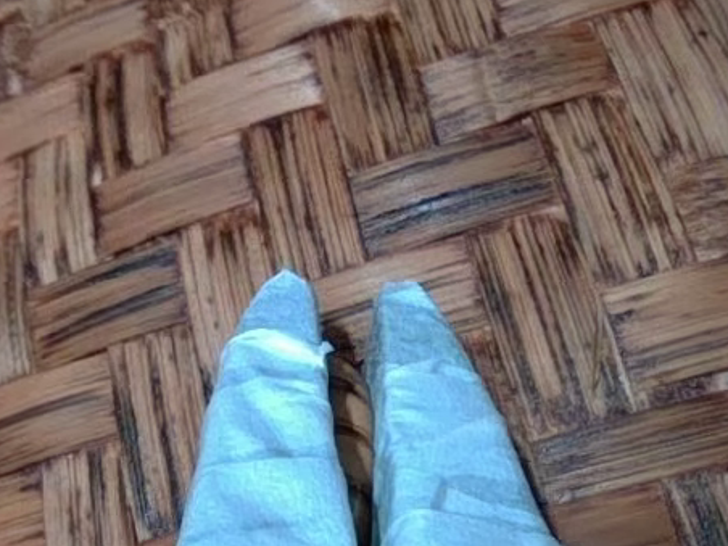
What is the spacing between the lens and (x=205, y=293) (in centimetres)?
14.4

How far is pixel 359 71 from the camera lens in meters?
0.155

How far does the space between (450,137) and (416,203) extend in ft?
0.035

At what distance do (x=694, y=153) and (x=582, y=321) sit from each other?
27 millimetres

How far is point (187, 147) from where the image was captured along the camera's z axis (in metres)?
0.155

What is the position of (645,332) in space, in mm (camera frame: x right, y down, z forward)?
(34, 8, 133)

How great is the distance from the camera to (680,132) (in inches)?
5.61

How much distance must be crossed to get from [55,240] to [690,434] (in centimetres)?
9.2

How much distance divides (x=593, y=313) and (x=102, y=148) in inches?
3.01

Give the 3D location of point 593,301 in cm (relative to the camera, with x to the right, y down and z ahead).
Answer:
(2.8, 0.4, 13.5)

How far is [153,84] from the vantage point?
16.1 centimetres

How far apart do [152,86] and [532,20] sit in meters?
0.057

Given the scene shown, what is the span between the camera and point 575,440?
0.420 ft

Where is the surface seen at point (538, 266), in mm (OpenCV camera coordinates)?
(22, -1, 138)

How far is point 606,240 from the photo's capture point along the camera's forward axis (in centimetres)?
13.8

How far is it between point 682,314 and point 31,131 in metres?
0.100

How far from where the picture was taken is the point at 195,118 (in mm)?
157

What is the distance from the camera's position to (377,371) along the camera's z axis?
0.407ft
